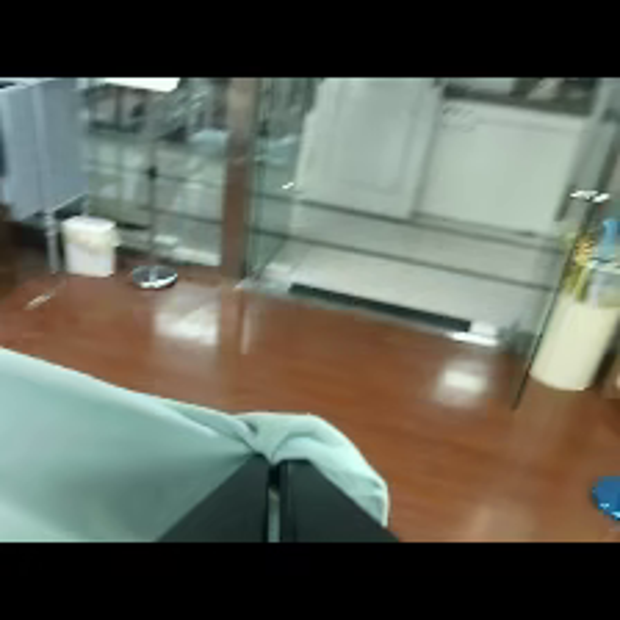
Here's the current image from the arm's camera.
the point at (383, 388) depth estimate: 1.2 m.
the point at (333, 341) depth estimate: 1.4 m.
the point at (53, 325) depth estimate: 1.3 m.
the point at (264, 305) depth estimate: 1.5 m.
